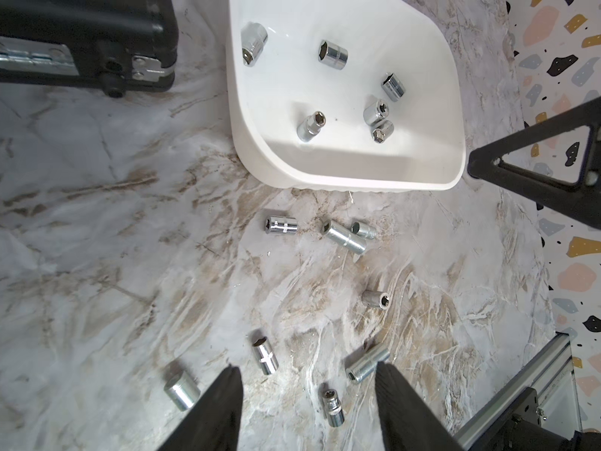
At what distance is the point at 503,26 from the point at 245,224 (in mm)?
639

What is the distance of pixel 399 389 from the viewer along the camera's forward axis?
75 mm

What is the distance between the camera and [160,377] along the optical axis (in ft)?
0.579

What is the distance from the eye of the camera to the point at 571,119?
5.17 inches

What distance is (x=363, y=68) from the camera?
0.958 feet

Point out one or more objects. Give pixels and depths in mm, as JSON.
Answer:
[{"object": "desktop", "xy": [109, 273], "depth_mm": 170}]

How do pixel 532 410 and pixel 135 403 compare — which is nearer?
pixel 135 403

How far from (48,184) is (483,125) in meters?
0.556

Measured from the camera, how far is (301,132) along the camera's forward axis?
24.0 centimetres

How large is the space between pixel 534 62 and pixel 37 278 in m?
0.833

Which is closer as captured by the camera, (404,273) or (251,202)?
(251,202)

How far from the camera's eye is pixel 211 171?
0.680 ft

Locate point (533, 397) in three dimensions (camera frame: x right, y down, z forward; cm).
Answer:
(39.9, 27.5, 40.6)

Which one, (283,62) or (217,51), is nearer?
(217,51)

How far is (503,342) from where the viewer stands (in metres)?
0.395

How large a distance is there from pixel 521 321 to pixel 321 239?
0.438 m

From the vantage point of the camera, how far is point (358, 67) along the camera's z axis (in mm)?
289

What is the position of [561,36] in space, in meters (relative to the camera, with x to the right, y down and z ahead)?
(0.520, -0.352, 0.496)
